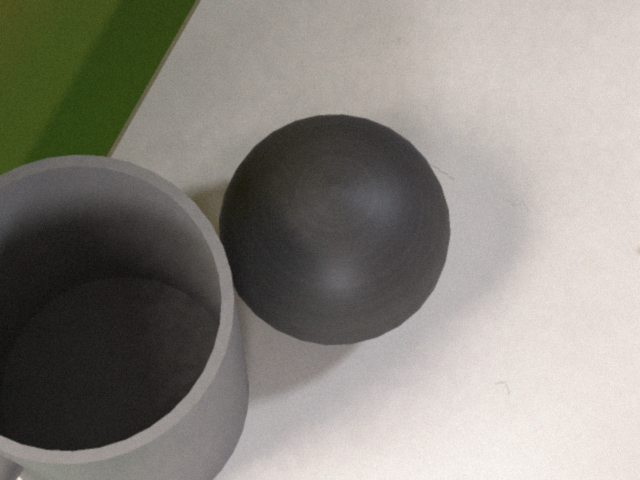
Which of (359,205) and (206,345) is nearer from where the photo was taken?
(359,205)

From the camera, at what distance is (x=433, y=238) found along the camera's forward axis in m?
0.43

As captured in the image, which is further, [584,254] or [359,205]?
[584,254]

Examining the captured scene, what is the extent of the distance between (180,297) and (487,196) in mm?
101

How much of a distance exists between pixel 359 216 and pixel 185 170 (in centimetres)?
9.2

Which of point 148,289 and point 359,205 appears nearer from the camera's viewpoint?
point 359,205

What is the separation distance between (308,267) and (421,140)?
0.09 meters

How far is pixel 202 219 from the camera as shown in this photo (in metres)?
0.38

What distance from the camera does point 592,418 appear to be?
0.47 m

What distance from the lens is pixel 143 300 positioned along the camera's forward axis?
471 mm

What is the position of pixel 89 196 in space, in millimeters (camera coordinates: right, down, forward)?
(-60, -11, 403)

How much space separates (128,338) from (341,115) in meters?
0.10

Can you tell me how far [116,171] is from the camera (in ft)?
1.25

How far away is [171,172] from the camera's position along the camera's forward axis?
1.602 feet

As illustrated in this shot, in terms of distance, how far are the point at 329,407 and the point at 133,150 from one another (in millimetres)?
103

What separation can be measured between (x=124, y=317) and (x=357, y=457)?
0.08 meters

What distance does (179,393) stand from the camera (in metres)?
0.46

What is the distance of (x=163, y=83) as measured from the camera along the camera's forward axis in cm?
49.7

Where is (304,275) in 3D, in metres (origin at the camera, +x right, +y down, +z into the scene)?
(-0.004, 0.010, 0.418)

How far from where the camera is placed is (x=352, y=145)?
1.390ft

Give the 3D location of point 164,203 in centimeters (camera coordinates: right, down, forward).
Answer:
(-3.9, -0.9, 38.9)
